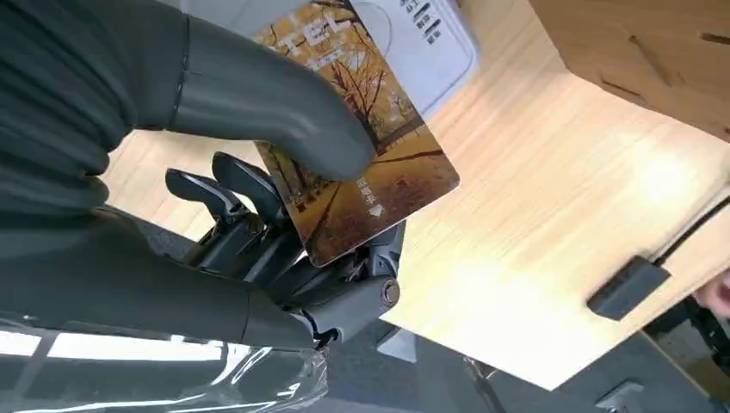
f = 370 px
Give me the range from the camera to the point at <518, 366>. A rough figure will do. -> 42 cm
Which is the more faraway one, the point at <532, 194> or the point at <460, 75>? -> The point at <532, 194>
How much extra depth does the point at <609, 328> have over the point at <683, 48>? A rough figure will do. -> 30 cm
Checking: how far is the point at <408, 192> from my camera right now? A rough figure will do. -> 11 cm
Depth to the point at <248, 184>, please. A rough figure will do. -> 13 cm
